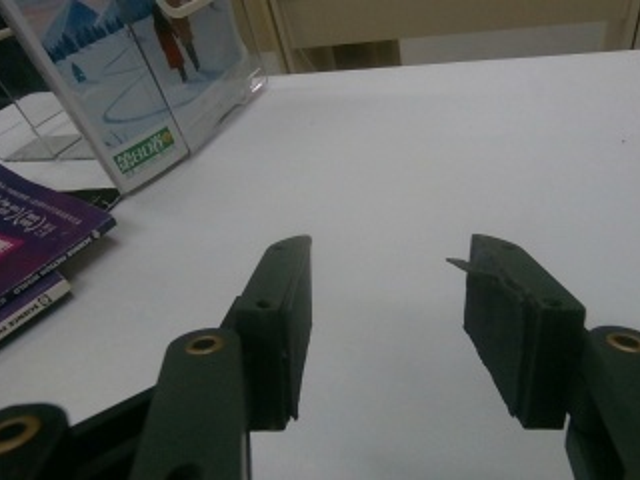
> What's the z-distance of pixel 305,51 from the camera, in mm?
~1771 mm
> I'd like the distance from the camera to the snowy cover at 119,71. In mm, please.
~305 mm
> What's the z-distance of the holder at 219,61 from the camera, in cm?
~37.6 cm
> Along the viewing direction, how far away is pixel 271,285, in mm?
~81 mm
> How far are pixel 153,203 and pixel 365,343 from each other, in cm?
~20.1 cm
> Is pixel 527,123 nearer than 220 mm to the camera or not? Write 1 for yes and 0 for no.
0
